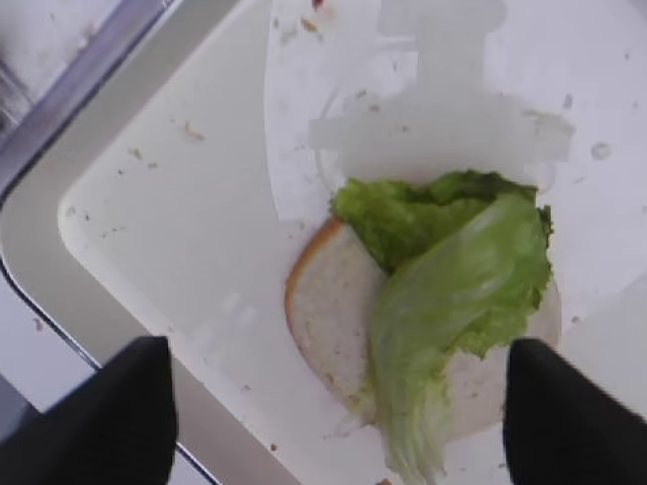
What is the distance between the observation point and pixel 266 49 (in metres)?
0.224

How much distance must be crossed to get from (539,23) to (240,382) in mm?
174

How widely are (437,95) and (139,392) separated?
0.152 m

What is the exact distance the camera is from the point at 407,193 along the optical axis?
0.709 ft

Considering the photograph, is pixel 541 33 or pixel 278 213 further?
pixel 278 213

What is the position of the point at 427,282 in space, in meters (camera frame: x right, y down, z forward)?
(0.031, 0.012, 0.196)

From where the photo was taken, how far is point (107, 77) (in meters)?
0.216

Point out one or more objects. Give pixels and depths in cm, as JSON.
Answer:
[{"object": "lettuce", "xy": [460, 283], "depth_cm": 19.0}]

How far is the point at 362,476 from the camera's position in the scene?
0.275 m

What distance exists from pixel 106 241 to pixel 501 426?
16.7cm

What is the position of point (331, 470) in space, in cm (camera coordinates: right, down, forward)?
(0.3, 9.3, 27.7)

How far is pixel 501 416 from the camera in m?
0.241

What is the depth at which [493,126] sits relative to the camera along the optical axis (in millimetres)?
219

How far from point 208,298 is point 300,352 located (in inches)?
1.63

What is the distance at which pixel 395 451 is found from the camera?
23.7 cm

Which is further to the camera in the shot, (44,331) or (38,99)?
(44,331)

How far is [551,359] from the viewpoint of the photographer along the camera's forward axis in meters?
0.107

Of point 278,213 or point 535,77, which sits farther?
point 278,213
